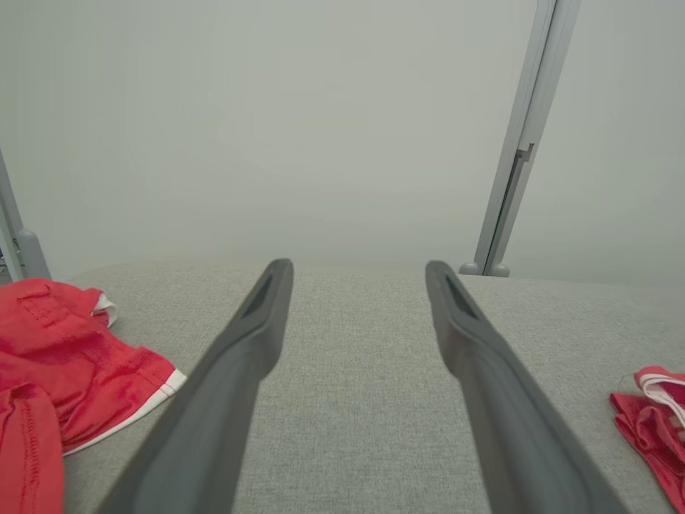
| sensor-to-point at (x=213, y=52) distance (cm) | 59.9 |
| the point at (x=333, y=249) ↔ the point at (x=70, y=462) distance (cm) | 57.5 |
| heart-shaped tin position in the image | no heart-shaped tin in this image |
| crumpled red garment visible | yes |
